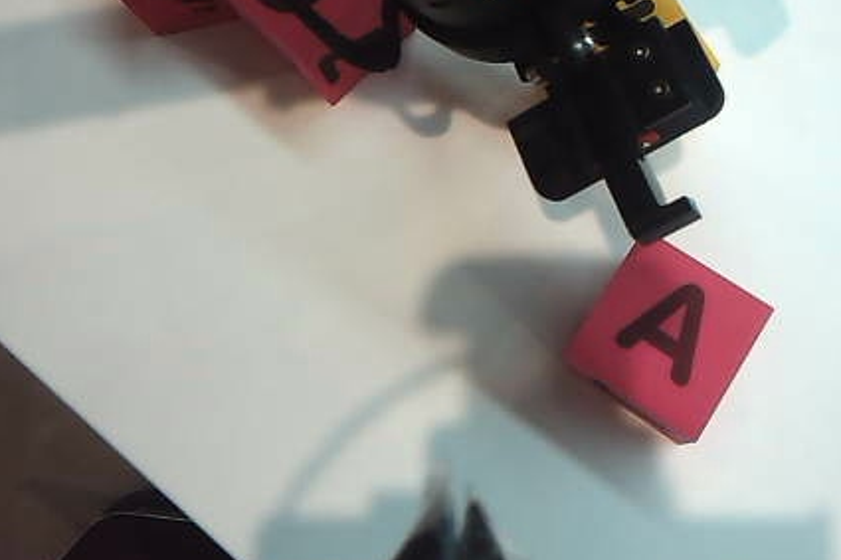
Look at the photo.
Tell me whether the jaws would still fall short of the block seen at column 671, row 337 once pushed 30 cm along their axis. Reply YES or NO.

NO.

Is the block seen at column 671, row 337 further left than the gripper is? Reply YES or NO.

NO.

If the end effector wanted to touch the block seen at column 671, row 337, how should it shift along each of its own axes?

Right 4.8 cm, down 11.9 cm and forward 16.2 cm.

